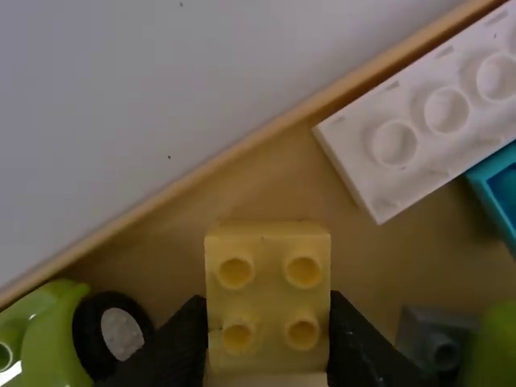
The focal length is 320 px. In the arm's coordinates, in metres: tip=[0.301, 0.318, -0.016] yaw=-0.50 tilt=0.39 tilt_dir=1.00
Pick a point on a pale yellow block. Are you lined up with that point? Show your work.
Pale yellow block: pixel (268, 268)
Spot straight below the gripper: (266, 310)
Error right in the picture ~ 0.001 m
Error up in the picture ~ 0.017 m
Picture right, in the arm's axes = (cos(yaw), sin(yaw)) = (cos(-0.50), sin(-0.50)) = (0.878, -0.479)
Picture up, in the arm's axes = (-sin(yaw), cos(yaw)) = (0.479, 0.878)
Move = error right * picture right + error up * picture up = 0.001 * (0.878, -0.479) + 0.017 * (0.479, 0.878) = (0.009, 0.014) m
Target = tip + move = (0.301, 0.318) + (0.009, 0.014) = (0.310, 0.332) m
Length of the move = sqrt(0.009**2 + 0.014**2) = 0.017 m
Lined up (within 0.02 m)? 0.017 < 0.02, so yes
